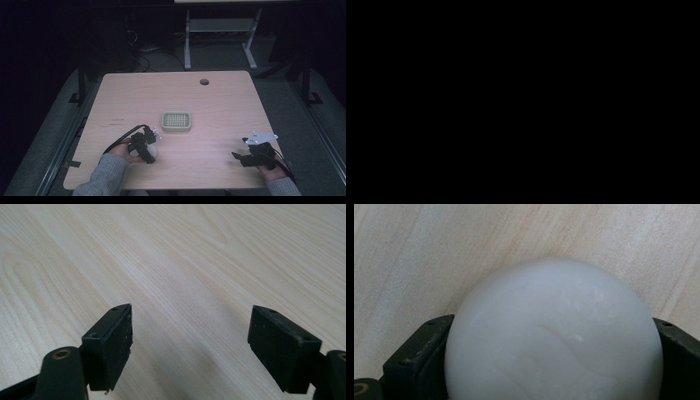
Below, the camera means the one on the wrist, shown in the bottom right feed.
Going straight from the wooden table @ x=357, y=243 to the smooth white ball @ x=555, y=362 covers 8.7 cm.
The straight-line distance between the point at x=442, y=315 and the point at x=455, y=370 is 3.7 cm.
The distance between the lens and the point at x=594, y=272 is 7.5 cm.
